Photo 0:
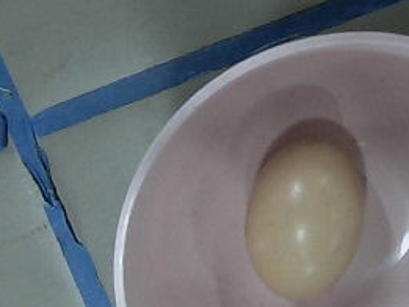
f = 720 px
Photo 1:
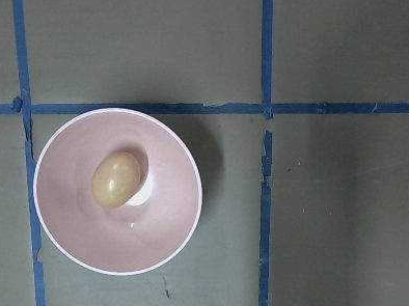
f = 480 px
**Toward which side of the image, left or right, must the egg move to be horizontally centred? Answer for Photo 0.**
left

